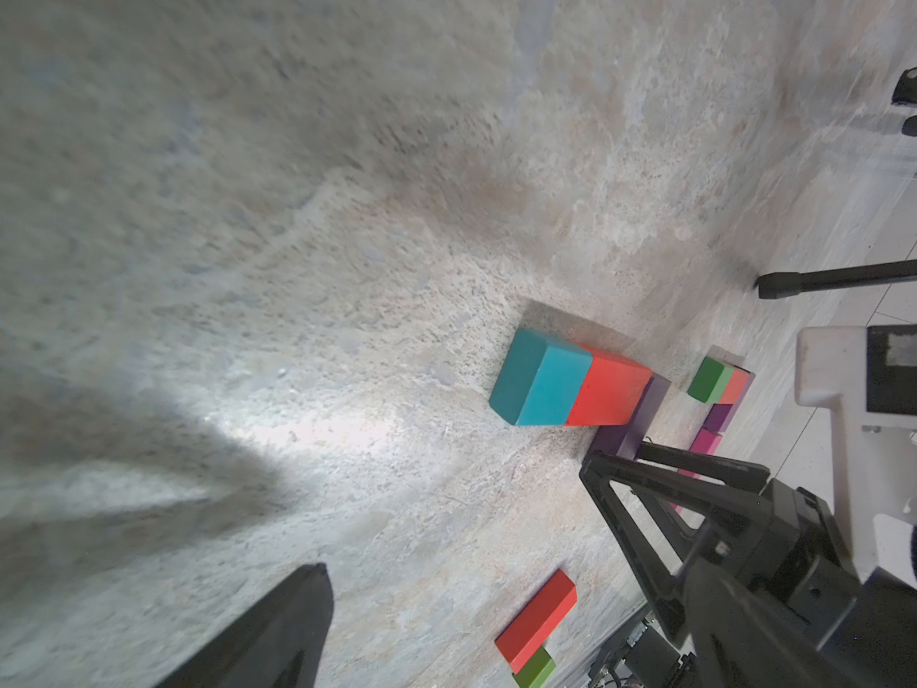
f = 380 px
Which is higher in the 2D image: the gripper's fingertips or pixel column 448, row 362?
Pixel column 448, row 362.

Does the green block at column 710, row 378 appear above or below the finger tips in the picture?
Above.

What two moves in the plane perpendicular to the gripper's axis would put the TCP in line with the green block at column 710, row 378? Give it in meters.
0.145 m to the right, 0.048 m down.

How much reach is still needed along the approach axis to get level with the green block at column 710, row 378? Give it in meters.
Approximately 0.180 m.

